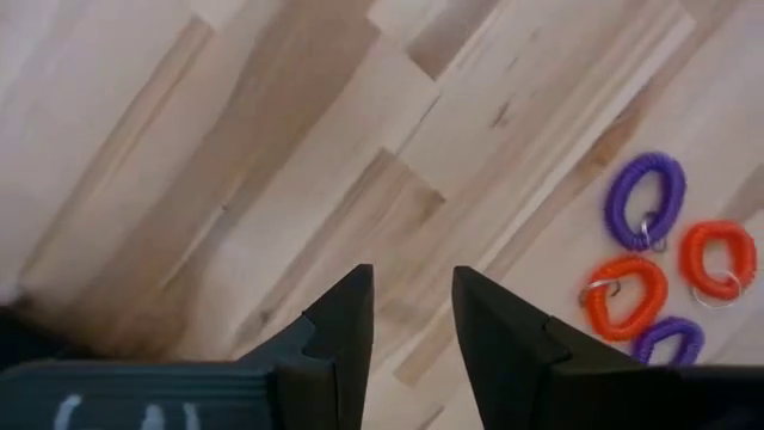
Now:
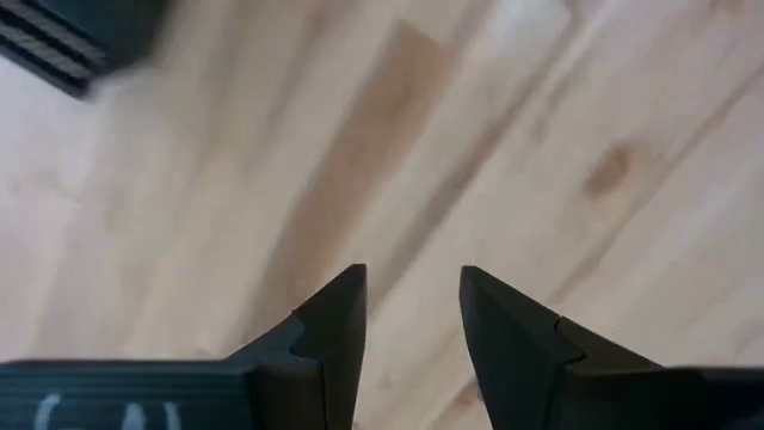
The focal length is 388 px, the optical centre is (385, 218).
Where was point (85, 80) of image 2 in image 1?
out of view
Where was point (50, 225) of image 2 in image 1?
out of view
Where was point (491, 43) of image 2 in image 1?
out of view
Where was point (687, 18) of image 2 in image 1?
out of view
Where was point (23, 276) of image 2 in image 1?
out of view
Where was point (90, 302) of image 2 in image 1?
out of view
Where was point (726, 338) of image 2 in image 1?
out of view
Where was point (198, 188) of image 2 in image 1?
out of view
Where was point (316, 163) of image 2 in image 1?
out of view
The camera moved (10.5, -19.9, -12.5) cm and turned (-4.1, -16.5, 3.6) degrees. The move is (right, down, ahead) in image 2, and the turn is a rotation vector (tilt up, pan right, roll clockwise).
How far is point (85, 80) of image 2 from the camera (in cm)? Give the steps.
In image 1: out of view, so can't triangulate
Depth ~ 19.2 cm
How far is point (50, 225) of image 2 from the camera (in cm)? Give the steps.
In image 1: out of view, so can't triangulate
Depth ~ 27.6 cm
